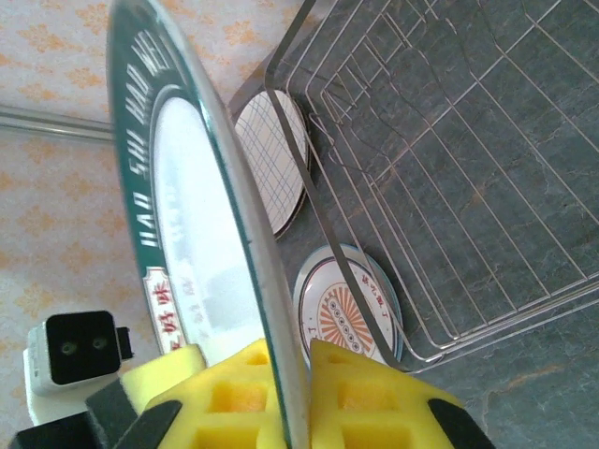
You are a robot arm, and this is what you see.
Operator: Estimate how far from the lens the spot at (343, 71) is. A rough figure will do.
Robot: 52 cm
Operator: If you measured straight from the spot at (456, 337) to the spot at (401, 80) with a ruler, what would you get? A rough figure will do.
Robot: 30 cm
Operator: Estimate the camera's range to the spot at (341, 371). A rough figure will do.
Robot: 7 cm
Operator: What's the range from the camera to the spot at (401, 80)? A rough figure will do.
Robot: 44 cm
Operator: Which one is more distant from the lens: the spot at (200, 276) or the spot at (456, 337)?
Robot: the spot at (456, 337)
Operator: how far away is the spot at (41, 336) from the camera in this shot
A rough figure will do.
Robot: 21 cm
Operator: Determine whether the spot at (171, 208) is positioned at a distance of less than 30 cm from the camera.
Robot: yes
